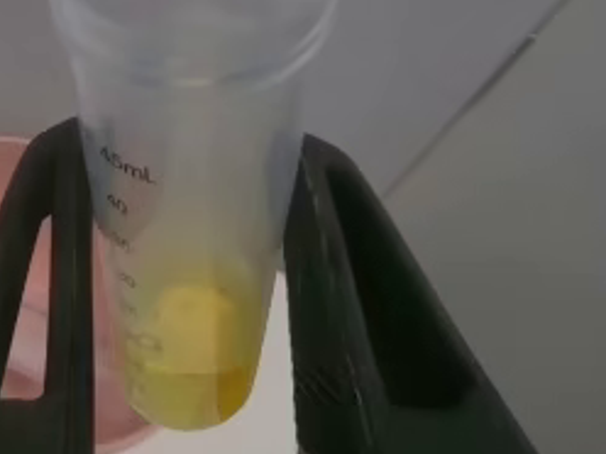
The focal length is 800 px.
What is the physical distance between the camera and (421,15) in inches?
14.91

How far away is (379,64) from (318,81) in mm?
29

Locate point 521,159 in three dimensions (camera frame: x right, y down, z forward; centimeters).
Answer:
(11.5, -3.7, 46.8)

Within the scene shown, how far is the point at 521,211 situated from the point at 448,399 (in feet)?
1.416

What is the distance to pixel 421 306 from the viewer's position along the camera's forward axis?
9.4 cm

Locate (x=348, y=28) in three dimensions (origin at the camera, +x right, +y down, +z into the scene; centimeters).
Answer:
(1.9, -9.2, 37.5)

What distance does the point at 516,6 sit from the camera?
38.5 centimetres

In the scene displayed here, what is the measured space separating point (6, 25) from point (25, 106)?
0.048 metres

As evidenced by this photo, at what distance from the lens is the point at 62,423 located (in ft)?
0.249

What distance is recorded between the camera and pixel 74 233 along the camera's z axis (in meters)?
0.101

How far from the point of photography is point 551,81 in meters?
0.426

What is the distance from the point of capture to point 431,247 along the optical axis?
1.693 ft

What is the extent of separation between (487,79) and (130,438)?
250 mm

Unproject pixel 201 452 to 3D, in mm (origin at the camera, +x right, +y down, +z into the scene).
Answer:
(-49, 107, 382)

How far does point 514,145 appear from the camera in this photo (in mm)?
458

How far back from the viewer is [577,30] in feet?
1.325
